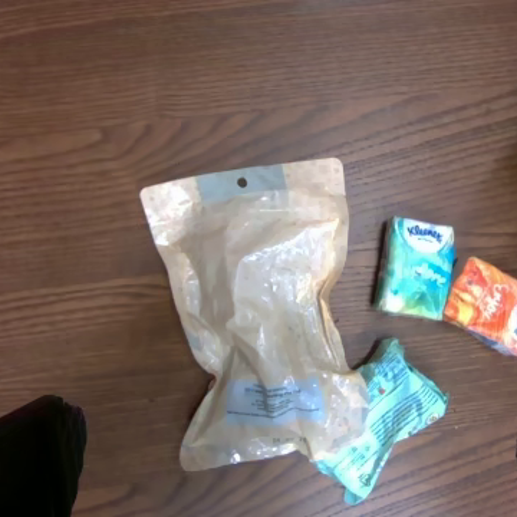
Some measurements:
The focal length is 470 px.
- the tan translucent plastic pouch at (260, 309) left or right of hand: left
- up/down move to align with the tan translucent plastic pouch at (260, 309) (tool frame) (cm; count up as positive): -10
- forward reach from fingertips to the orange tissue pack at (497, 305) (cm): 24
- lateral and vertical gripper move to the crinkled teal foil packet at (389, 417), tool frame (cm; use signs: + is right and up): 7, -19
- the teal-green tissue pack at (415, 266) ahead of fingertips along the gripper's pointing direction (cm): 25
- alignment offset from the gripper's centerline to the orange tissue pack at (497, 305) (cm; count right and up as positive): 16, -12
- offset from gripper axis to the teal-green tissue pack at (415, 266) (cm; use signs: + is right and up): 9, -9
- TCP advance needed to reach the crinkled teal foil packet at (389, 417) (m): 0.20
